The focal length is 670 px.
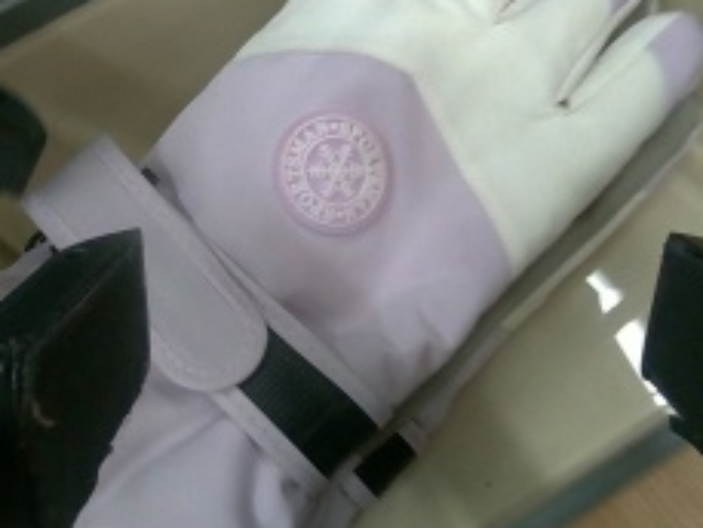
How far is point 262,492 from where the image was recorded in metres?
0.144

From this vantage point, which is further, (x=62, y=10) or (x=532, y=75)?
(x=62, y=10)

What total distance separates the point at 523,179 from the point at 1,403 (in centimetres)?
13.4

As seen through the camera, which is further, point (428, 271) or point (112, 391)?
point (428, 271)

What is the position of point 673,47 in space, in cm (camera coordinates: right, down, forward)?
(9.0, -6.1, 18.7)

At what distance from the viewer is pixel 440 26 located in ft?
0.579

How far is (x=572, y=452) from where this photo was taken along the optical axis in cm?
19.6

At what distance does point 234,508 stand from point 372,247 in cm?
6.8

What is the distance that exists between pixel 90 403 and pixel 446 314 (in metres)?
0.099

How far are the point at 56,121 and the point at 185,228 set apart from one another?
0.098 metres

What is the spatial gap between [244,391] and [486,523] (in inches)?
3.48

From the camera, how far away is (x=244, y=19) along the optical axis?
0.231 m

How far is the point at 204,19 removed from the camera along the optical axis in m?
0.223

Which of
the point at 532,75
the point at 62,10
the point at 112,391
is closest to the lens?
the point at 112,391

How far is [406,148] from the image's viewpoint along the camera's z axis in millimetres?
169

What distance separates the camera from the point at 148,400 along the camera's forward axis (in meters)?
0.149

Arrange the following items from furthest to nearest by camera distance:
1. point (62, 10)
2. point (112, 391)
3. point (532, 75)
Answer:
point (62, 10), point (532, 75), point (112, 391)

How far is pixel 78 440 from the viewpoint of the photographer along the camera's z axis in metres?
0.074

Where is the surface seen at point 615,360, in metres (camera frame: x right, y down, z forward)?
(0.079, 0.029, 0.204)

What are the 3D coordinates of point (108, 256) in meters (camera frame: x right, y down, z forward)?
(-0.031, -0.001, 0.084)

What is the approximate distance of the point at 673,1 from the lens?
220 millimetres

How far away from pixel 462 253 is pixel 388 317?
0.024 m

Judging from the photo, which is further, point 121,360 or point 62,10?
point 62,10
